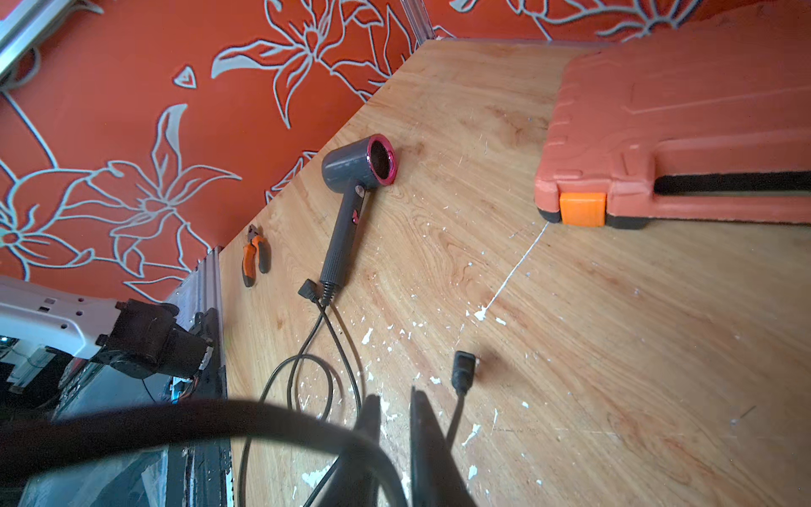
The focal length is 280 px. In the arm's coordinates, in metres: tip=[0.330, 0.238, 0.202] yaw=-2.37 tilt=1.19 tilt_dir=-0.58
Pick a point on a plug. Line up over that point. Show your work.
Plug: at (463, 358)
Where the gripper would land: (510, 455)
Error right in the picture ≈ -0.023 m
Error up in the picture ≈ 0.070 m
Picture right, in the arm's axes = (cos(yaw), sin(yaw)) = (cos(-2.37), sin(-2.37)) = (-0.717, -0.697)
Picture up, in the arm's axes = (-sin(yaw), cos(yaw)) = (0.697, -0.717)
Move = error right · picture right + error up · picture up = -0.023 · (-0.717, -0.697) + 0.070 · (0.697, -0.717) = (0.065, -0.034) m
Target = tip + move = (0.330, 0.238) + (0.065, -0.034) = (0.395, 0.204) m
Distance to move = √(0.065² + (-0.034)²) = 0.073 m
Lined up already (within 0.02 m)? 0.073 ≥ 0.02, so no
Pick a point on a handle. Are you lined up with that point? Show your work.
Handle: at (333, 271)
Where the gripper would land: (510, 455)
Error right in the picture ≈ -0.187 m
Error up in the picture ≈ 0.202 m
Picture right, in the arm's axes = (cos(yaw), sin(yaw)) = (cos(-2.37), sin(-2.37)) = (-0.717, -0.697)
Picture up, in the arm's axes = (-sin(yaw), cos(yaw)) = (0.697, -0.717)
Move = error right · picture right + error up · picture up = -0.187 · (-0.717, -0.697) + 0.202 · (0.697, -0.717) = (0.275, -0.014) m
Target = tip + move = (0.330, 0.238) + (0.275, -0.014) = (0.605, 0.224) m
Distance to move = √(0.275² + (-0.014)²) = 0.275 m
Lined up (within 0.02 m)? 0.275 ≥ 0.02, so no
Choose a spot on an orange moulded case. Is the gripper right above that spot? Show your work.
Orange moulded case: at (680, 136)
Where the gripper would land: (510, 455)
Error right in the picture ≈ 0.184 m
Error up in the picture ≈ 0.184 m
Picture right, in the arm's axes = (cos(yaw), sin(yaw)) = (cos(-2.37), sin(-2.37)) = (-0.717, -0.697)
Picture up, in the arm's axes = (-sin(yaw), cos(yaw)) = (0.697, -0.717)
Move = error right · picture right + error up · picture up = 0.184 · (-0.717, -0.697) + 0.184 · (0.697, -0.717) = (-0.004, -0.260) m
Target = tip + move = (0.330, 0.238) + (-0.004, -0.260) = (0.326, -0.022) m
Distance to move = √((-0.004)² + (-0.260)²) = 0.260 m
Lined up (within 0.02 m)? 0.260 ≥ 0.02, so no
